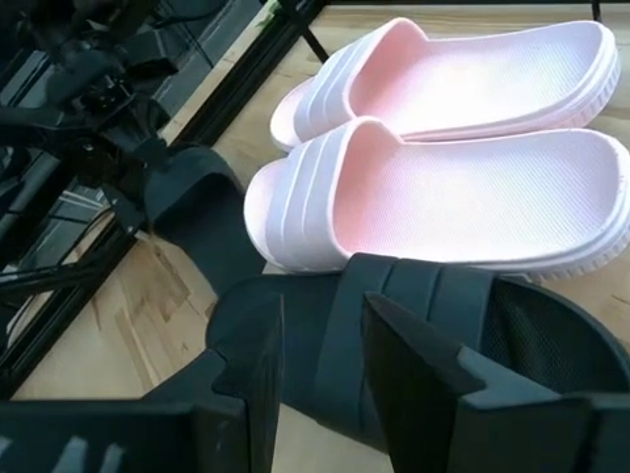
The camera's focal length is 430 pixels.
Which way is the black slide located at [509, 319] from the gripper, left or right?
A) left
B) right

B)

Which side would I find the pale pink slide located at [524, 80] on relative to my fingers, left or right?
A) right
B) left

A)

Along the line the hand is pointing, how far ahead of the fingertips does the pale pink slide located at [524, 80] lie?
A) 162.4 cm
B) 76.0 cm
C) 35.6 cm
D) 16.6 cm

D)

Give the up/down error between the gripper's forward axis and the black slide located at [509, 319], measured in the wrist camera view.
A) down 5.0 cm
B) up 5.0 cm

A)

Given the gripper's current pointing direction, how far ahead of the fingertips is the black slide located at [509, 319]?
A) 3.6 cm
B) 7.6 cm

B)

